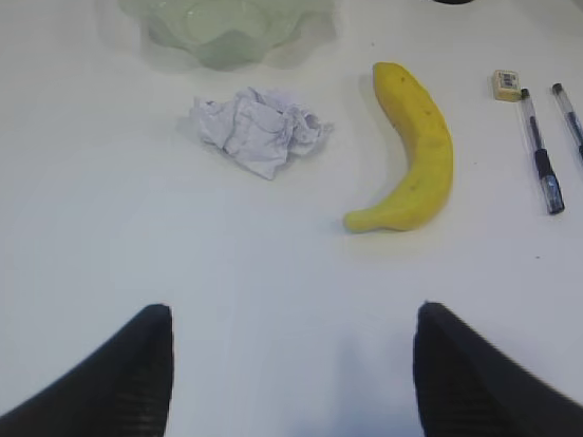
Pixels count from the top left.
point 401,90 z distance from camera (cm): 46
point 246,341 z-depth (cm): 35
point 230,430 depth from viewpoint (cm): 32
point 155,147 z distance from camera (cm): 45
